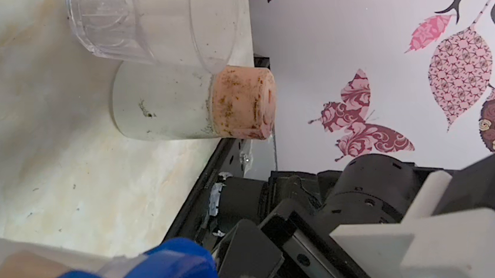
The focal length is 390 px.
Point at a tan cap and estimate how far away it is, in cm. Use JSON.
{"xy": [243, 95], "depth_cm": 26.9}
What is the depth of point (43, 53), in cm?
23.5
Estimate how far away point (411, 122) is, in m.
0.72
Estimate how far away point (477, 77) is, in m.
0.65
